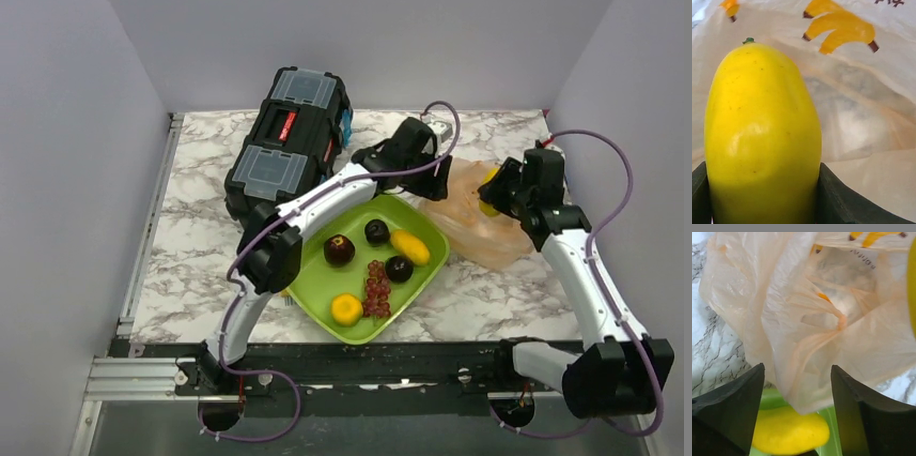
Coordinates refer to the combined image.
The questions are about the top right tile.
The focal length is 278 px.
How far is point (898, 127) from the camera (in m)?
0.291
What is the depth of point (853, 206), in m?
0.086
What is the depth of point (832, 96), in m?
0.316
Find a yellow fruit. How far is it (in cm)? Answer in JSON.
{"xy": [762, 165], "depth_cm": 10.3}
